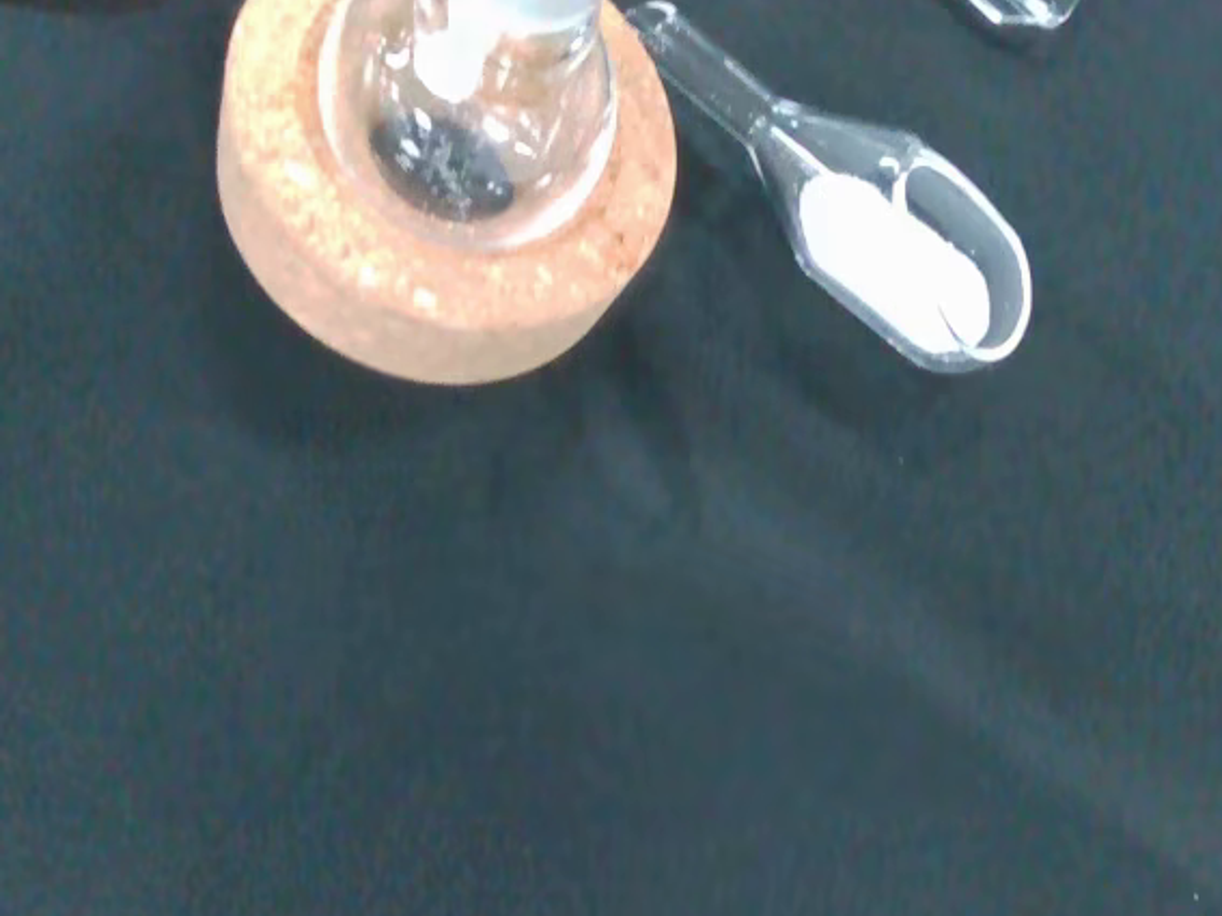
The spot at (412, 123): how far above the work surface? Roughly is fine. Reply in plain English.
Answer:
Relative to the work surface, the height of the spot at (412, 123) is 0.03 m.
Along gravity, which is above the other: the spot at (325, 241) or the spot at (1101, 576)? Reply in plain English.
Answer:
Of the spot at (325, 241) and the spot at (1101, 576), the spot at (325, 241) is higher.
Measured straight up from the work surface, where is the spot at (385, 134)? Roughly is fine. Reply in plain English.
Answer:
The spot at (385, 134) is 0.03 m above the work surface.
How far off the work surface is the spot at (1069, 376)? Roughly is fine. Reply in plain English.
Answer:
Measured up from the work surface, the spot at (1069, 376) is at 0.00 m.
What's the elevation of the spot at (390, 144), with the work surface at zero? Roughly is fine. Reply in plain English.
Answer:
The spot at (390, 144) is 0.03 m above the work surface.
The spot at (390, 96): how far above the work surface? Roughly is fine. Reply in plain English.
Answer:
Relative to the work surface, the height of the spot at (390, 96) is 0.03 m.
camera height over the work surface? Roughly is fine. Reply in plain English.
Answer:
The lens's height over the work surface is 0.23 m.
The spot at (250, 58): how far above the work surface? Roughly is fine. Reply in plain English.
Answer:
The spot at (250, 58) is 0.03 m above the work surface.
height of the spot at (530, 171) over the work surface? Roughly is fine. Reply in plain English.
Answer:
The spot at (530, 171) is 0.03 m above the work surface.
